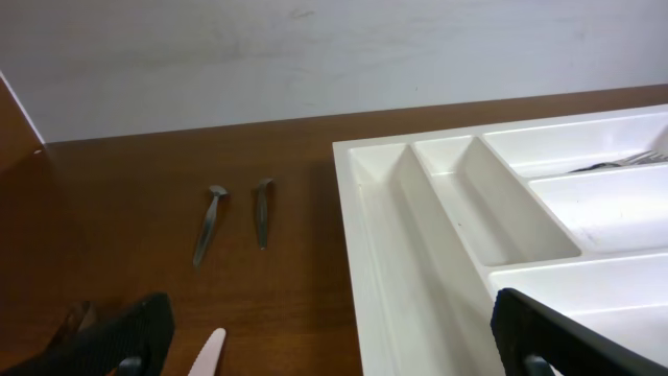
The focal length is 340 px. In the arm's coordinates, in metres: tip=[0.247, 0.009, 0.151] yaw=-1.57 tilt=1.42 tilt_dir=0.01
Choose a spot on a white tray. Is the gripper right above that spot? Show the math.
White tray: at (474, 220)
Where the gripper would land: below the picture
Offset right in the picture ~ 0.134 m
Offset up in the picture ~ 0.216 m
Picture right, in the arm's axes = (cos(yaw), sin(yaw)) = (cos(-1.57), sin(-1.57)) = (0.001, -1.000)
Picture up, in the arm's axes = (-sin(yaw), cos(yaw)) = (1.000, 0.001)
Move = offset right * picture right + offset up * picture up = 0.134 * (0.001, -1.000) + 0.216 * (1.000, 0.001) = (0.216, -0.134) m
New position = tip + move = (0.247, 0.009) + (0.216, -0.134) = (0.463, -0.125) m
Distance to move = sqrt(0.216**2 + (-0.134)**2) = 0.254 m
Lined up (within 0.02 m)? 0.254 >= 0.02, so no
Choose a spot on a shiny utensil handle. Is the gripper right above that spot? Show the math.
Shiny utensil handle: at (210, 219)
Where the gripper would land: below the picture
Offset right in the picture ~ -0.160 m
Offset up in the picture ~ 0.245 m
Picture right, in the arm's axes = (cos(yaw), sin(yaw)) = (cos(-1.57), sin(-1.57)) = (0.001, -1.000)
Picture up, in the arm's axes = (-sin(yaw), cos(yaw)) = (1.000, 0.001)
Move = offset right * picture right + offset up * picture up = -0.160 * (0.001, -1.000) + 0.245 * (1.000, 0.001) = (0.245, 0.160) m
New position = tip + move = (0.247, 0.009) + (0.245, 0.160) = (0.492, 0.169) m
Distance to move = sqrt(0.245**2 + 0.160**2) = 0.293 m
Lined up (within 0.02 m)? 0.293 >= 0.02, so no
